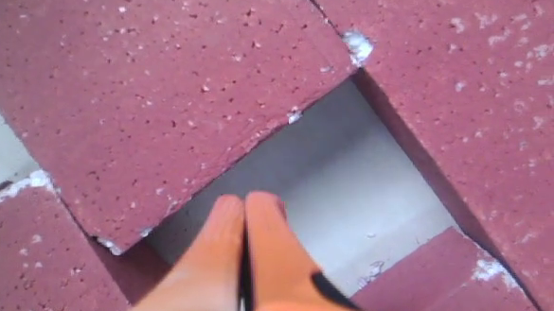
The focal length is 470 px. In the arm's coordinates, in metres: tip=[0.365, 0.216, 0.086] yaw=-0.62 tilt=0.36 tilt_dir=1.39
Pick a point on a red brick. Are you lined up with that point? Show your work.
Red brick: pixel (138, 33)
Spot straight below the gripper: (278, 167)
Error right in the picture ≈ -0.050 m
Error up in the picture ≈ 0.056 m
Picture right, in the arm's axes = (cos(yaw), sin(yaw)) = (cos(-0.62), sin(-0.62)) = (0.814, -0.581)
Picture up, in the arm's axes = (-sin(yaw), cos(yaw)) = (0.581, 0.814)
Move = error right * picture right + error up * picture up = -0.050 * (0.814, -0.581) + 0.056 * (0.581, 0.814) = (-0.008, 0.075) m
Target = tip + move = (0.365, 0.216) + (-0.008, 0.075) = (0.357, 0.291) m
Length of the move = sqrt((-0.008)^2 + 0.075^2) = 0.075 m
Lined up (within 0.02 m)? 0.075 >= 0.02, so no
